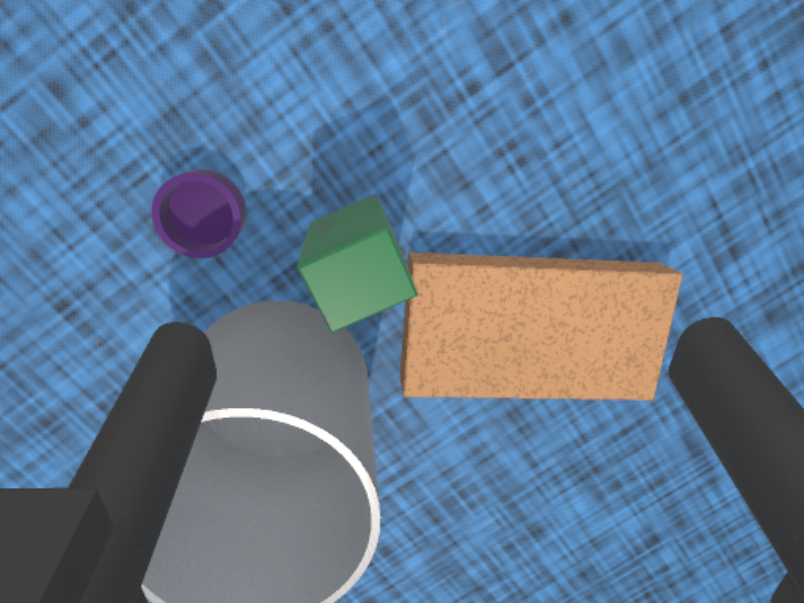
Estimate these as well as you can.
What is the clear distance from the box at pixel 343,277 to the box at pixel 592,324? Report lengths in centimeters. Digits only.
0.5

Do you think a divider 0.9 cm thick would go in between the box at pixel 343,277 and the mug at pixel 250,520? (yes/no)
yes

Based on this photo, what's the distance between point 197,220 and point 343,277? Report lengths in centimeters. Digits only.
9.1

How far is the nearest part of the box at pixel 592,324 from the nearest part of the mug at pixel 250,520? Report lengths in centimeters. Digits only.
1.5

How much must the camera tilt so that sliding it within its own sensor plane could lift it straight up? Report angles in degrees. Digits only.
70

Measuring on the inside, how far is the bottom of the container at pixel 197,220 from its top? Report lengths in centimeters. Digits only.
1.3

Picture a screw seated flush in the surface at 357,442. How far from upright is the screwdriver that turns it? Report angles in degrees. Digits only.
90

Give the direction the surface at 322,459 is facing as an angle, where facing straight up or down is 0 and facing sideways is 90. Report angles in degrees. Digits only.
90

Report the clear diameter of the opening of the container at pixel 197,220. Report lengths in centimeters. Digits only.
2.8

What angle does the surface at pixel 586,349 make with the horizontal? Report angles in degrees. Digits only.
0

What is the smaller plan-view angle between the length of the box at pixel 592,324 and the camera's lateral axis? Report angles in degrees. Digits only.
4

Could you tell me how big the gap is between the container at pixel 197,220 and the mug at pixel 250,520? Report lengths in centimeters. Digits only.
2.7

